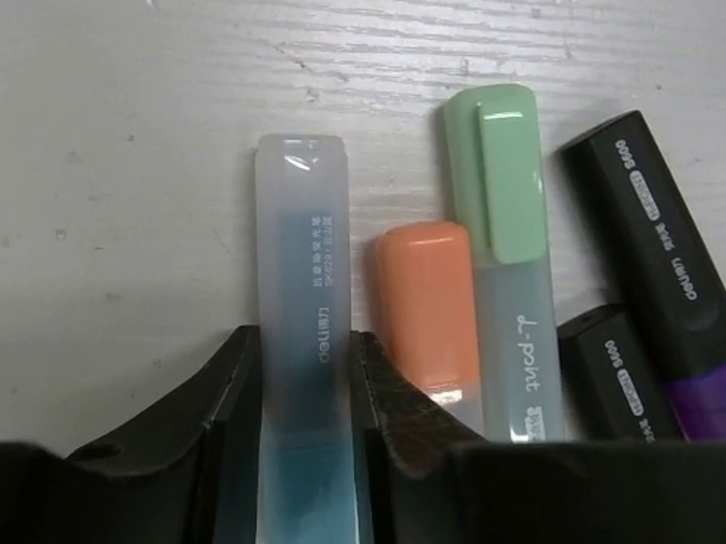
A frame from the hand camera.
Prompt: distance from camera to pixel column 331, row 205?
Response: Somewhere near 13.7 cm.

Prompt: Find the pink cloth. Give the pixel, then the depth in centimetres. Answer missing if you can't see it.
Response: missing

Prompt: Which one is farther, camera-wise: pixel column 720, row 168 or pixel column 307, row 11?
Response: Pixel column 720, row 168, I'd say.

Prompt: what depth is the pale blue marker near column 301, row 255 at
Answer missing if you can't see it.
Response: The pale blue marker near column 301, row 255 sits about 13.5 cm away.

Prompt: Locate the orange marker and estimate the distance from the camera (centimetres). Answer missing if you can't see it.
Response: column 427, row 305, 14.6 cm

